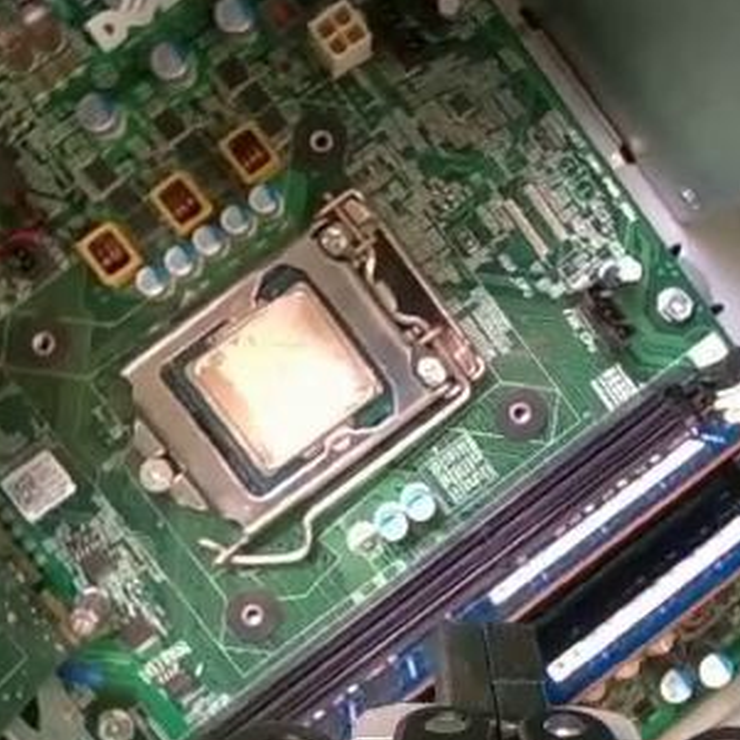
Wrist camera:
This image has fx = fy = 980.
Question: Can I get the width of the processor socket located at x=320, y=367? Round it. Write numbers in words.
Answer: Five centimetres

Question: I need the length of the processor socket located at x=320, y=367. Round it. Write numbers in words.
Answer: Seven centimetres

